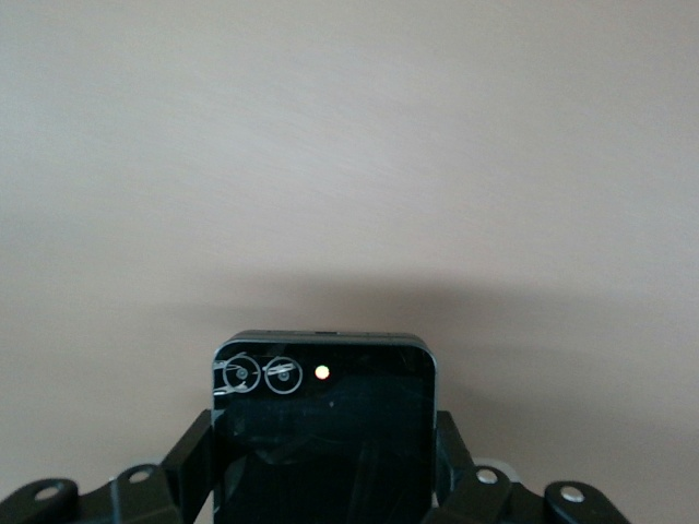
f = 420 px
### So how far away from us is the small squarish black phone at (326, 431) in this picture?
1: 81 millimetres 2: 131 millimetres
2

### What distance is point (295, 259) from the camera at?
1: 408 millimetres 2: 104 millimetres 3: 206 millimetres
3

### Is point (93, 236) in excess of 320 millimetres from the lens?
1: Yes 2: No
2

### Distance of point (485, 290) from the lens?
1: 203 millimetres 2: 97 millimetres 3: 47 millimetres 4: 423 millimetres
1

